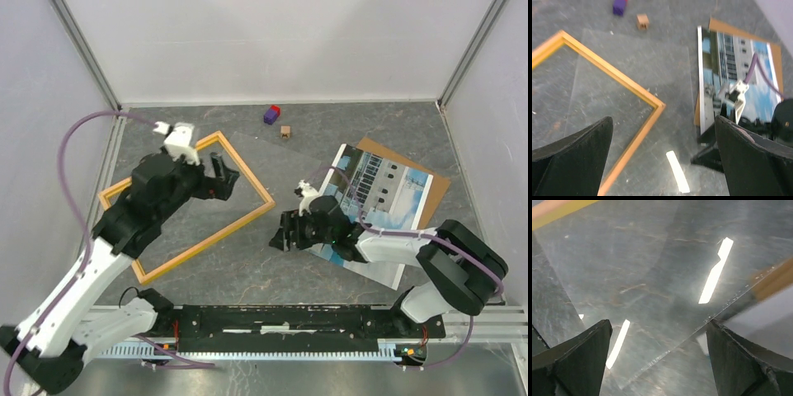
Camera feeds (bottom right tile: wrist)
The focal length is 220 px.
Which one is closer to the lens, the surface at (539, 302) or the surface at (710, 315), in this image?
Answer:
The surface at (710, 315).
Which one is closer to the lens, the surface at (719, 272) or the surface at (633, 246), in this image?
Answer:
The surface at (719, 272).
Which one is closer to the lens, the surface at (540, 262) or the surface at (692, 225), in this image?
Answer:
The surface at (692, 225).
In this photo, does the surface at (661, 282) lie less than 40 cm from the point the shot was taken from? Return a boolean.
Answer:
True
